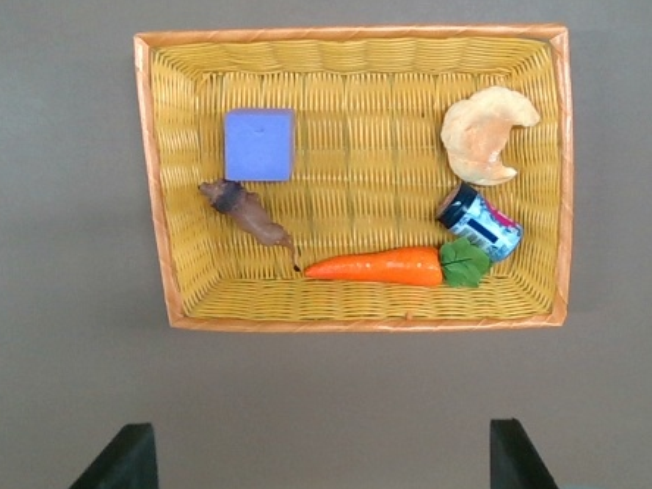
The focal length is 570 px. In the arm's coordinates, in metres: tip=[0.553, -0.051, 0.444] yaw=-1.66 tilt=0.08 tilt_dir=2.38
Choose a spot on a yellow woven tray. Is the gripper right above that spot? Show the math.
Yellow woven tray: pixel (370, 91)
Where the gripper would land: (368, 207)
Offset right in the picture ≈ 0.003 m
Offset up in the picture ≈ 0.117 m
Picture right, in the arm's axes = (cos(yaw), sin(yaw)) = (cos(-1.66), sin(-1.66)) = (-0.089, -0.996)
Picture up, in the arm's axes = (-sin(yaw), cos(yaw)) = (0.996, -0.089)
Move = offset right · picture right + offset up · picture up = 0.003 · (-0.089, -0.996) + 0.117 · (0.996, -0.089) = (0.116, -0.013) m
New position = tip + move = (0.553, -0.051) + (0.116, -0.013) = (0.669, -0.064) m
Distance to move = √(0.116² + (-0.013)²) = 0.117 m
Lined up (within 0.02 m)? 0.117 ≥ 0.02, so no
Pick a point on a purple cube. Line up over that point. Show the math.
Purple cube: pixel (260, 135)
Where the gripper would land: (368, 207)
Offset right in the picture ≈ -0.097 m
Offset up in the picture ≈ 0.076 m
Picture right, in the arm's axes = (cos(yaw), sin(yaw)) = (cos(-1.66), sin(-1.66)) = (-0.089, -0.996)
Picture up, in the arm's axes = (-sin(yaw), cos(yaw)) = (0.996, -0.089)
Move = offset right · picture right + offset up · picture up = -0.097 · (-0.089, -0.996) + 0.076 · (0.996, -0.089) = (0.084, 0.090) m
New position = tip + move = (0.553, -0.051) + (0.084, 0.090) = (0.637, 0.039) m
Distance to move = √(0.084² + 0.090²) = 0.123 m
Lined up already (within 0.02 m)? 0.123 ≥ 0.02, so no
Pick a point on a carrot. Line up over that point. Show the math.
Carrot: pixel (407, 265)
Where the gripper would land: (368, 207)
Offset right in the picture ≈ 0.039 m
Offset up in the picture ≈ -0.055 m
Picture right, in the arm's axes = (cos(yaw), sin(yaw)) = (cos(-1.66), sin(-1.66)) = (-0.089, -0.996)
Picture up, in the arm's axes = (-sin(yaw), cos(yaw)) = (0.996, -0.089)
Move = offset right · picture right + offset up · picture up = 0.039 · (-0.089, -0.996) + (-0.055) · (0.996, -0.089) = (-0.058, -0.034) m
New position = tip + move = (0.553, -0.051) + (-0.058, -0.034) = (0.495, -0.085) m
Distance to move = √((-0.058)² + (-0.034)²) = 0.067 m
Lined up already (within 0.02 m)? 0.067 ≥ 0.02, so no
